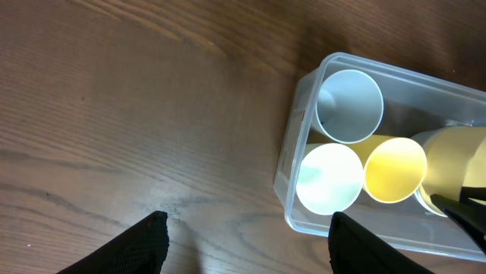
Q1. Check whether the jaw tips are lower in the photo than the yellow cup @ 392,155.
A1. Yep.

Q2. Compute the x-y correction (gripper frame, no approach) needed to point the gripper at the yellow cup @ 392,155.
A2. It's 16.8 centimeters to the right and 7.1 centimeters down.

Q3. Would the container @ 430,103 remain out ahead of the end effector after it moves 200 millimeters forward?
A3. yep

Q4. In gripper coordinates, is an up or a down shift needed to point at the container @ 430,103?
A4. To aim directly at the container @ 430,103, the end effector must shift, in its own frame, down.

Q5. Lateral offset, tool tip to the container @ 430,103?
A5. It's 24.9 centimeters to the right.

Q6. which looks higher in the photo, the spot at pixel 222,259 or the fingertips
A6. In the photo, the fingertips appear higher than the spot at pixel 222,259.

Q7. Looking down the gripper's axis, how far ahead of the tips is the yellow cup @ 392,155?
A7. Looks like 17.4 centimeters.

